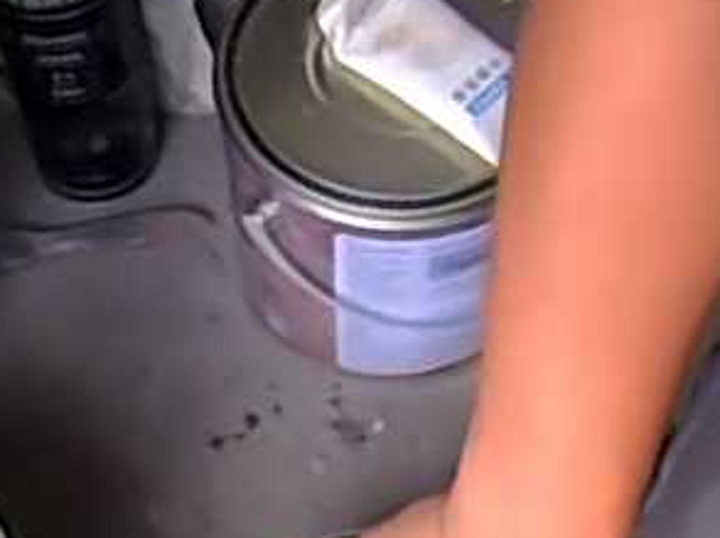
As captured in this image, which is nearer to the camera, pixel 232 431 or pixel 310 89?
pixel 310 89

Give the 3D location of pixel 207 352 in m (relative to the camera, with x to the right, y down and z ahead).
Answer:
(-0.076, 0.041, 0.743)

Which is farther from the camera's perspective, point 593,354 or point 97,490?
point 97,490

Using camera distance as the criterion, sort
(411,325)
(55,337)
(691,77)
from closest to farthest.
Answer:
(691,77) → (411,325) → (55,337)

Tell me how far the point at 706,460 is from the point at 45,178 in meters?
0.436

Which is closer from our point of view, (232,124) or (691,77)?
(691,77)

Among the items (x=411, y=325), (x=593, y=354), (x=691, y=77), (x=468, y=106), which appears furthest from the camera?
(x=411, y=325)

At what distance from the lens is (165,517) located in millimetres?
706

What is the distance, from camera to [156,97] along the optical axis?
2.613 ft

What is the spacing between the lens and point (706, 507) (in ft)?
1.357

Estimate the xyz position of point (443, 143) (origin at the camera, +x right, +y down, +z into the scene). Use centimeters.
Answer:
(3.5, -5.2, 61.3)

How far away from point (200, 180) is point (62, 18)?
6.16 inches

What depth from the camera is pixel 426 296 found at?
0.656 metres

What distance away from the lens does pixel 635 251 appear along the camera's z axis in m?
0.404

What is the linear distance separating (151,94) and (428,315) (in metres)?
0.222

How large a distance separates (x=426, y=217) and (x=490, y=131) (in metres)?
0.044

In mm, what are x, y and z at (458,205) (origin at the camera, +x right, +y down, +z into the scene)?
(40, -26, 601)

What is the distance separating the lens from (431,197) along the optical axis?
1.962 feet

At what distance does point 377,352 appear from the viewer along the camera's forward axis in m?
0.702

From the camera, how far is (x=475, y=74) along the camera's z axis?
23.96 inches

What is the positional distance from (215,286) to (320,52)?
170 mm

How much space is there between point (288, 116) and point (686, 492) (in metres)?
0.266

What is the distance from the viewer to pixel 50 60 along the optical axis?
672 mm
